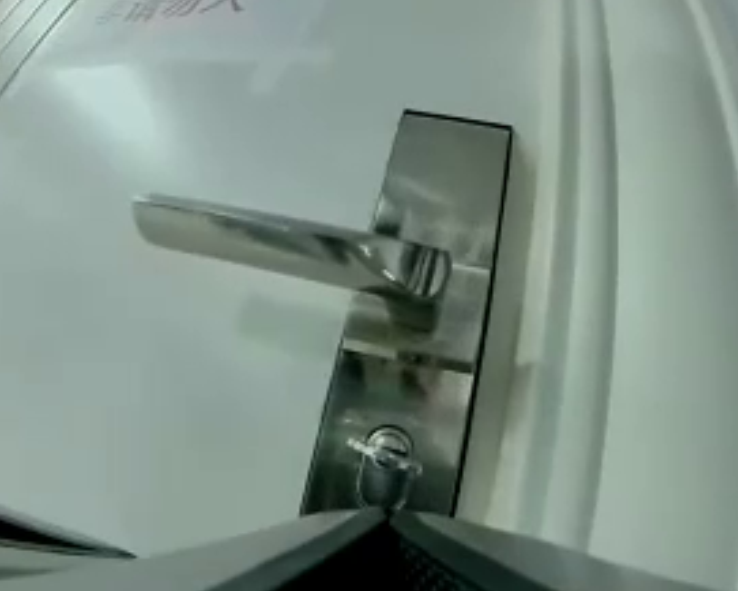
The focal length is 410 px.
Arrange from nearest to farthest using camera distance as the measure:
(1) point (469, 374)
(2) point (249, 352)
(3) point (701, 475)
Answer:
1. (3) point (701, 475)
2. (1) point (469, 374)
3. (2) point (249, 352)

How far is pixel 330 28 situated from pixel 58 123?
23.9 centimetres

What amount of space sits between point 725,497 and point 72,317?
0.344 m

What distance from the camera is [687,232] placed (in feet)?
0.502

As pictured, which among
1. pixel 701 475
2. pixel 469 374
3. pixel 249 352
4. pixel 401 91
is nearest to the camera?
pixel 701 475

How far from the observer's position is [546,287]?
17.2cm

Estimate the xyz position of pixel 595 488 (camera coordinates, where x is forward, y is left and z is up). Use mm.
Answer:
(133, -85, -74)

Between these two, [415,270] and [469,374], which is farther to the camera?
[469,374]

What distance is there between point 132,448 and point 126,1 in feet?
1.422

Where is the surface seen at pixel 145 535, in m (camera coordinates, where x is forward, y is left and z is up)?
(0.181, 0.117, -0.121)

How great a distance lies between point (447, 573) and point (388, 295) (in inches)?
3.90

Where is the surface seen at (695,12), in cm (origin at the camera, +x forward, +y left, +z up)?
(19.4, -21.2, 19.3)

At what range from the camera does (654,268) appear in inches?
6.07

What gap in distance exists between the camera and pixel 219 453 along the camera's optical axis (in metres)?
0.191

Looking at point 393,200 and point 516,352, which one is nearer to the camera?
point 516,352

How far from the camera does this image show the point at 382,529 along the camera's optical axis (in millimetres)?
96

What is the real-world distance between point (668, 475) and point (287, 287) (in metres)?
0.195

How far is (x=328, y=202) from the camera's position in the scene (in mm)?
232

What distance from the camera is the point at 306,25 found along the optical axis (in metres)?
0.292

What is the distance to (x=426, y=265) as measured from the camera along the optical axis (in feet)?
0.481

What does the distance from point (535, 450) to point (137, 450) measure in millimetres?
196

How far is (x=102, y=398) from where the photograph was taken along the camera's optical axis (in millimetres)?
209
